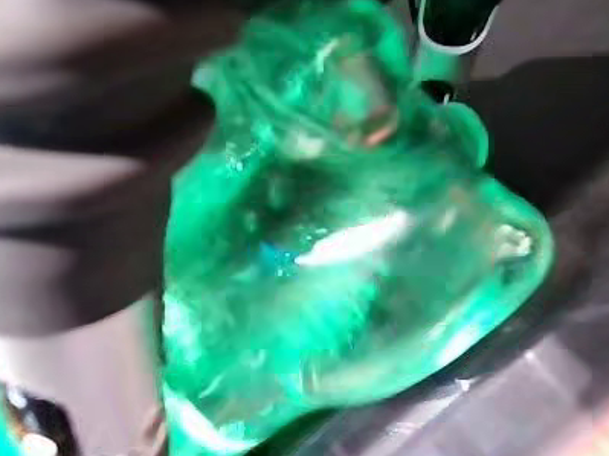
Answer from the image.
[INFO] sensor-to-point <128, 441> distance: 7.7 cm
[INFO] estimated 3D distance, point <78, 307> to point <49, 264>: 0.8 cm
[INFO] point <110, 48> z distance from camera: 4.7 cm
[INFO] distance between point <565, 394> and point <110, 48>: 11.7 cm
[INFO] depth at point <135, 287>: 6.5 cm
